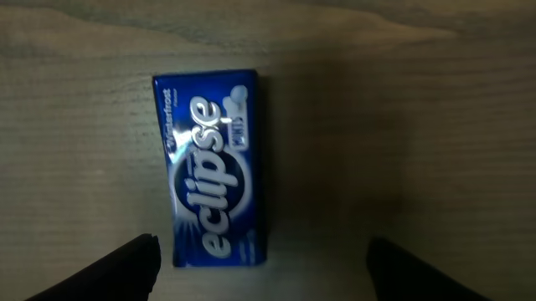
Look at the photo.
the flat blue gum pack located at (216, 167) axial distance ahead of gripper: 1.5 centimeters
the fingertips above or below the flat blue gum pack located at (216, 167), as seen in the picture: below
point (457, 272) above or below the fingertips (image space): below
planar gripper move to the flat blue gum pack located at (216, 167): 1.9 centimeters to the left / 2.0 centimeters up
